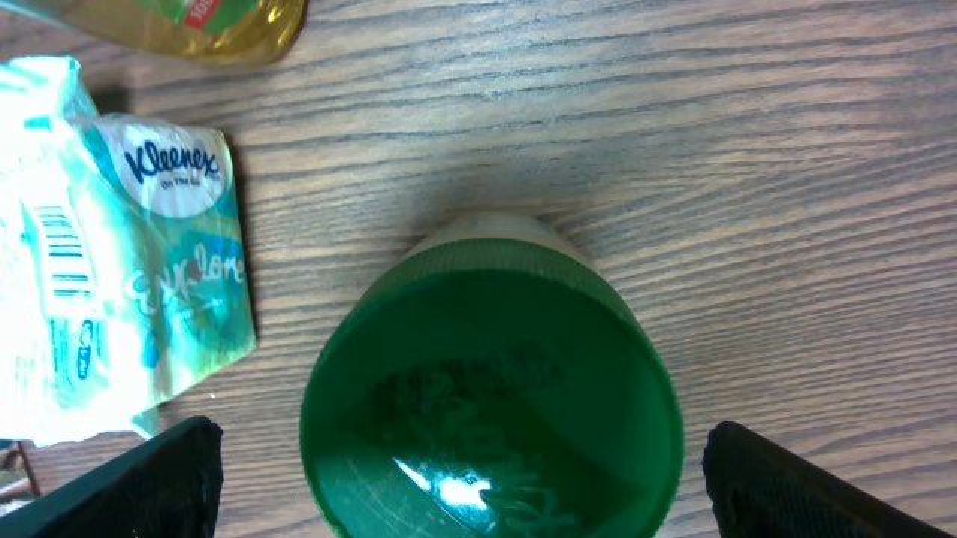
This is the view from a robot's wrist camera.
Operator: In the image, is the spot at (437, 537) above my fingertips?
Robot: No
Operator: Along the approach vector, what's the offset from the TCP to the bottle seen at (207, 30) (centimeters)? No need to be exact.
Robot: 6 centimeters
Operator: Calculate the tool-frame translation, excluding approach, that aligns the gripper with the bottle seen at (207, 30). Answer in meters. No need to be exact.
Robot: Left: 0.07 meters, up: 0.07 meters
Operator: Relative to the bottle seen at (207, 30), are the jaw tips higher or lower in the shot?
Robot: Lower
